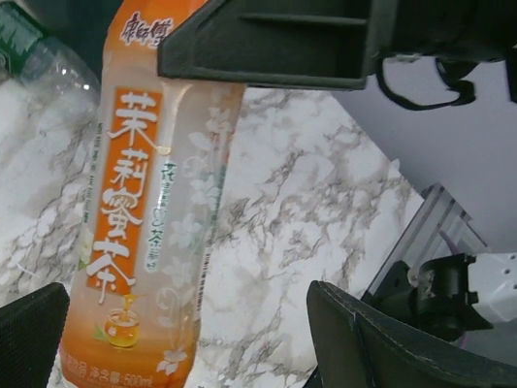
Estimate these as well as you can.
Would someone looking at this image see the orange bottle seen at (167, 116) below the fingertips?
no

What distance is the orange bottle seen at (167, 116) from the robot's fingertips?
69 mm

